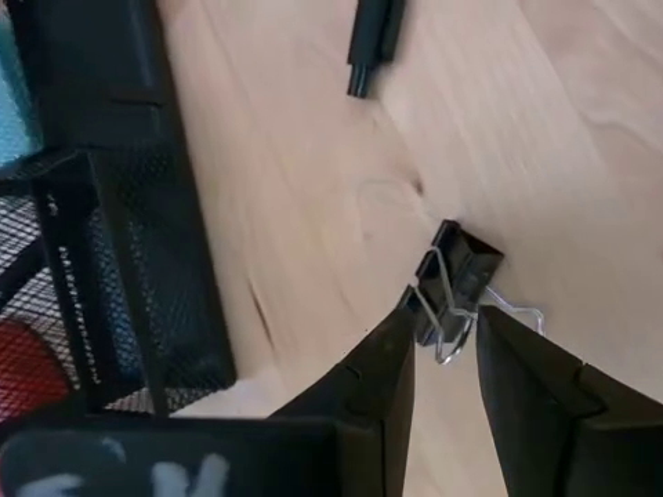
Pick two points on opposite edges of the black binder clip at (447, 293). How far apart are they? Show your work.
Actual size: about 3.8 cm
Edges: (420, 344), (477, 239)
Size in pixels = sqrt((477 - 420)^2 + (344 - 239)^2) = 119 px
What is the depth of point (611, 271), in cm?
11.6
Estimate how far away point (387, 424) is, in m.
0.061
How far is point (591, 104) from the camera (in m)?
0.113
